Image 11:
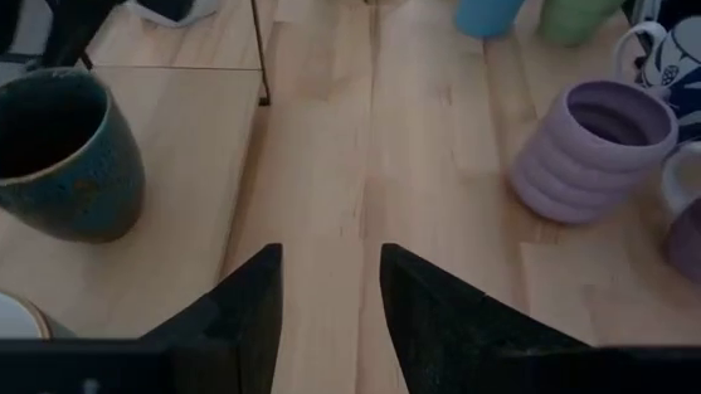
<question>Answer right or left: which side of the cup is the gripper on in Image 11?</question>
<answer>left</answer>
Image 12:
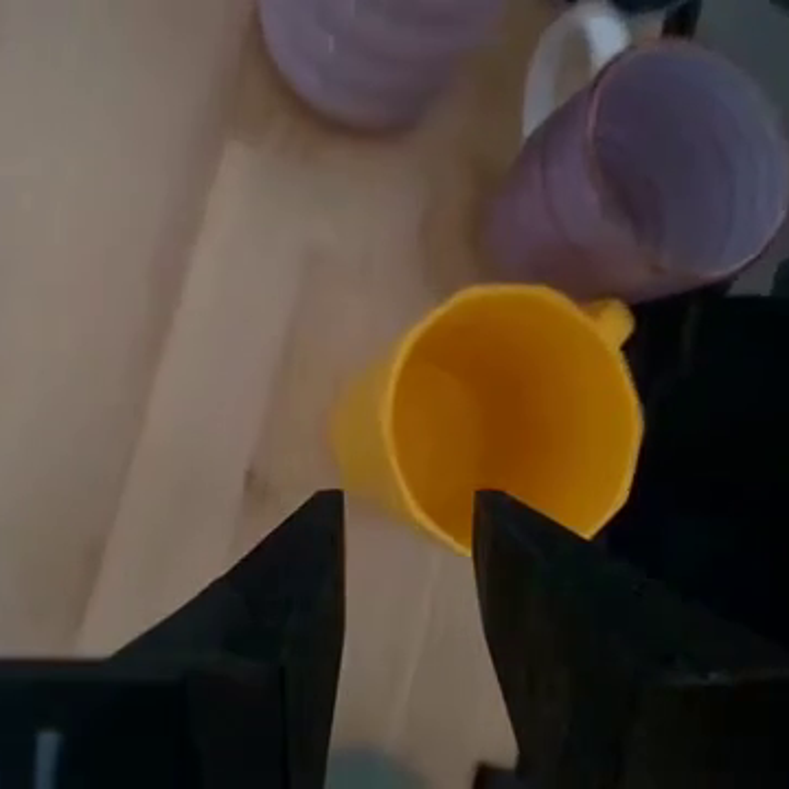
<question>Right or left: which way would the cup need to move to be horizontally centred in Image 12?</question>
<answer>left</answer>
